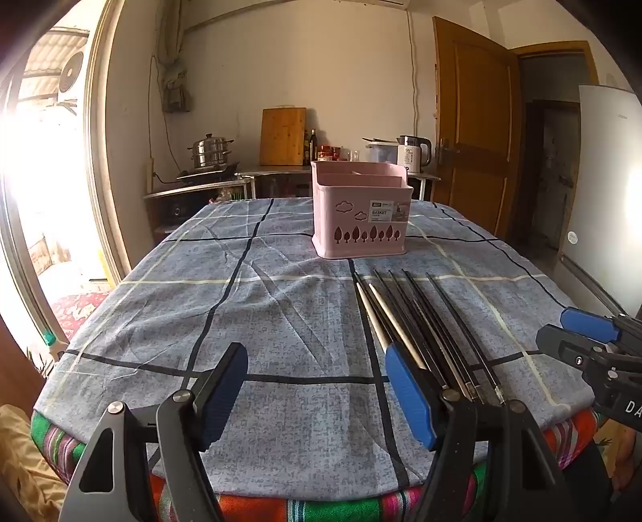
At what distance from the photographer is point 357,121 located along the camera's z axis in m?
1.486

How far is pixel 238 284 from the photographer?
1.006 feet

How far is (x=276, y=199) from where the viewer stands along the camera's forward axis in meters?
0.694

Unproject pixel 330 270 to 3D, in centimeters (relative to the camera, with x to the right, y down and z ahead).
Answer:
(1.6, -1.6, 33.9)

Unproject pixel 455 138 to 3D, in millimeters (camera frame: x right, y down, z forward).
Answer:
(884, -924, 1217)

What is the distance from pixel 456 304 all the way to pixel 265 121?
173.7 cm

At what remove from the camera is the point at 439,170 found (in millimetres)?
1342

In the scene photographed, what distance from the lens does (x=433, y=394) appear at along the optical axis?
7.2 centimetres

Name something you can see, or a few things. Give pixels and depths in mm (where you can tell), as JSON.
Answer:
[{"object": "fridge", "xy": [610, 181]}, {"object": "kettle", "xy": [413, 155], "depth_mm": 1209}, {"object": "steamer pot", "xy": [211, 153], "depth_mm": 1282}, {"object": "pink utensil basket", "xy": [361, 213], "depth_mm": 347}, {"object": "blue checked cloth", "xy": [241, 321], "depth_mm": 246}, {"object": "wooden door", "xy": [474, 129], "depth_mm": 1166}]

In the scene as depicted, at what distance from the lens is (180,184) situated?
4.244 feet

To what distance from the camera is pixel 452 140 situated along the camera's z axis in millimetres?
1227

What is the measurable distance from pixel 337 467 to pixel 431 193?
1.650 metres

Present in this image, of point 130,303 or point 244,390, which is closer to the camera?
point 244,390

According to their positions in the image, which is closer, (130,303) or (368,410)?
(368,410)

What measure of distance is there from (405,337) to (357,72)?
6.205 feet

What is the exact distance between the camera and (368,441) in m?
0.139

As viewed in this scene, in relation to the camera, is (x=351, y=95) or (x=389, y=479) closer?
(x=389, y=479)

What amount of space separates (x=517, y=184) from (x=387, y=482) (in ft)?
7.045
